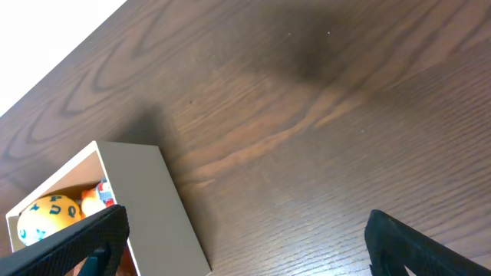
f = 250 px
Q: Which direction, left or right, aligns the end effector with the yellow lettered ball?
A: left
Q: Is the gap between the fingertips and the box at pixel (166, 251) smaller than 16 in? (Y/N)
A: Y
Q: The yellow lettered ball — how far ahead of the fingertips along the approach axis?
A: roughly 6.2 in
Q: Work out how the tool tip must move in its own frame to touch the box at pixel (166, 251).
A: 3.3 in left, 5.9 in down and 4.6 in forward
